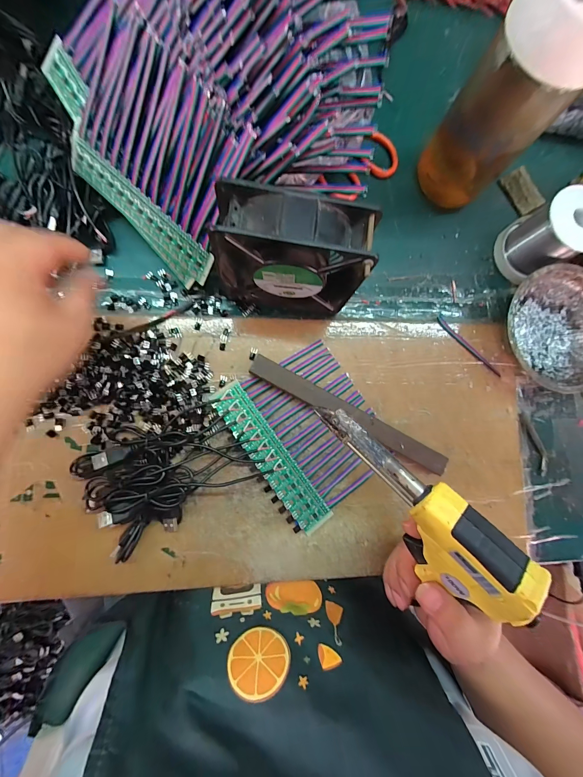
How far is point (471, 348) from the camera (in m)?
0.337
